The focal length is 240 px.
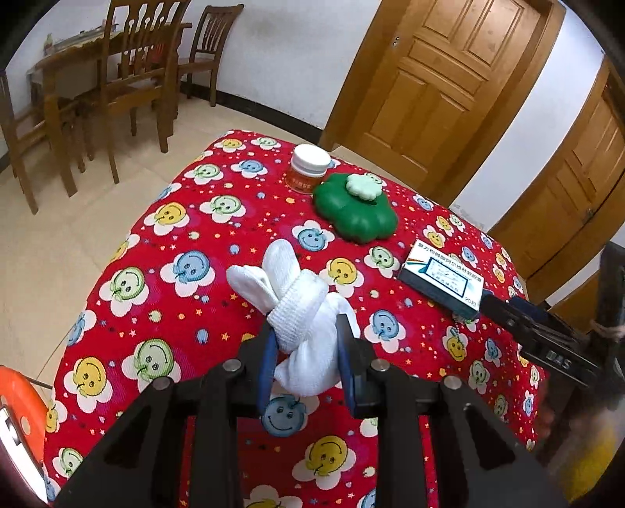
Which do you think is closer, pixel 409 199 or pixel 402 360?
pixel 402 360

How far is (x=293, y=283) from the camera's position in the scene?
11.7 centimetres

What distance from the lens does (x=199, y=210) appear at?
0.637 feet

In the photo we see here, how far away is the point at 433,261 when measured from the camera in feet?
0.701

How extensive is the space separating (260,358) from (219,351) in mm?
69

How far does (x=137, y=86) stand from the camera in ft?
2.160

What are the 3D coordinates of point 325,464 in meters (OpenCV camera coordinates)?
(0.010, 0.127, 0.107)

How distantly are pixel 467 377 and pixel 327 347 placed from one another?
6.82 inches

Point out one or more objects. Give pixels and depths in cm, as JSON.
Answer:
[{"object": "desk", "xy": [164, 297], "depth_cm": 14.0}, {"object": "green clover case", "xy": [356, 211], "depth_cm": 22.4}, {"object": "knotted white sock", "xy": [301, 313], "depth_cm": 10.7}, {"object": "small jar", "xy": [311, 168], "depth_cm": 22.9}]

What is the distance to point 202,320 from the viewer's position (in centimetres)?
14.2

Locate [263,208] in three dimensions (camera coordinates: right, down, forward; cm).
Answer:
(-4.3, -4.7, 21.9)

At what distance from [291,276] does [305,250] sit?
0.084 meters

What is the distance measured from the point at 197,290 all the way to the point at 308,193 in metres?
0.156

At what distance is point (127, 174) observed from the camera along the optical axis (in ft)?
2.957

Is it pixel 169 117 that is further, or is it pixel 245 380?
pixel 169 117

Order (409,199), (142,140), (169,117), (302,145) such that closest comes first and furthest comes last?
(302,145)
(409,199)
(169,117)
(142,140)

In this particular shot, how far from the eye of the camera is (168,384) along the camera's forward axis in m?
0.060

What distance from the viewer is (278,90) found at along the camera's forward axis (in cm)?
136.3
